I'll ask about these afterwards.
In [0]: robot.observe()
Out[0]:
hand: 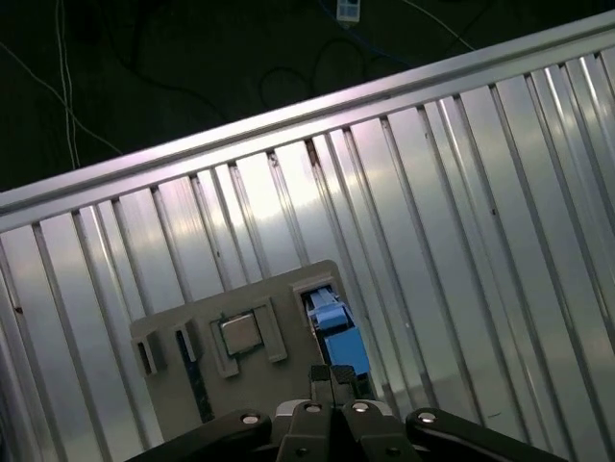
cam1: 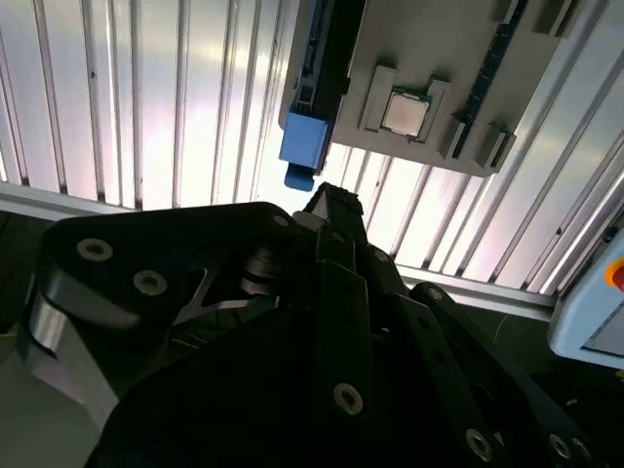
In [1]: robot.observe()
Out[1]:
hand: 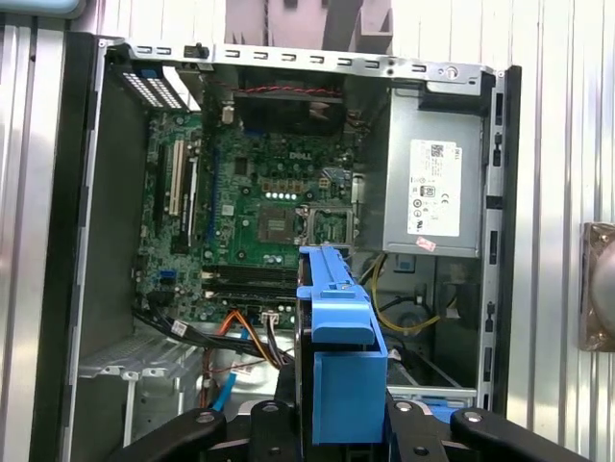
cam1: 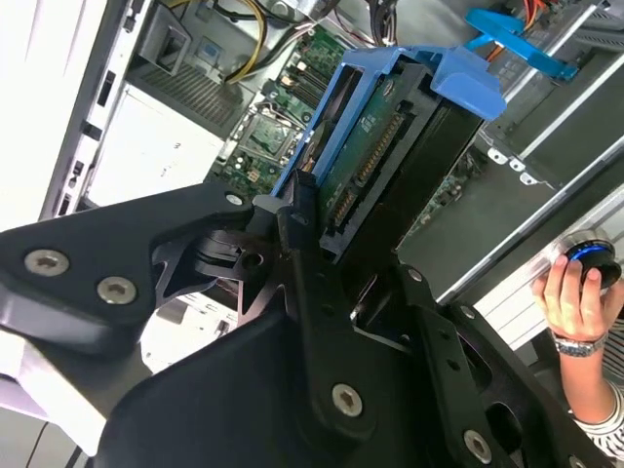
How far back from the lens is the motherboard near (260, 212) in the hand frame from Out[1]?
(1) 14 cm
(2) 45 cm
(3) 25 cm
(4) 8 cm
2

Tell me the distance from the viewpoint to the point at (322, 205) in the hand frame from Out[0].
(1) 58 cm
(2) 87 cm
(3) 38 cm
3

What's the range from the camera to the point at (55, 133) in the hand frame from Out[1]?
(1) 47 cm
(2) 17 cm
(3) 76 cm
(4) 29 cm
1

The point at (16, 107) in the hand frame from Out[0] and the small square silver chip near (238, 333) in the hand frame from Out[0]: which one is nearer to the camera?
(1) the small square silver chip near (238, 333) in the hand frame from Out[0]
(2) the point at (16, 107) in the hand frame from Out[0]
1

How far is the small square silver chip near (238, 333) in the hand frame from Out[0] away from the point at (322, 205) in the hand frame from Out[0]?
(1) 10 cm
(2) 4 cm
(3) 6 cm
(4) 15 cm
4

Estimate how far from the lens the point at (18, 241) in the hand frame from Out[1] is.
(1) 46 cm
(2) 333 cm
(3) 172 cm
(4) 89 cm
1

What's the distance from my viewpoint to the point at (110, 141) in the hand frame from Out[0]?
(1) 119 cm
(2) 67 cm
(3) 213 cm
1

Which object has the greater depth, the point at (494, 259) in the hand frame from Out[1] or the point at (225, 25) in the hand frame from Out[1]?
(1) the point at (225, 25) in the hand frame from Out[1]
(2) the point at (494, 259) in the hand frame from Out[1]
1

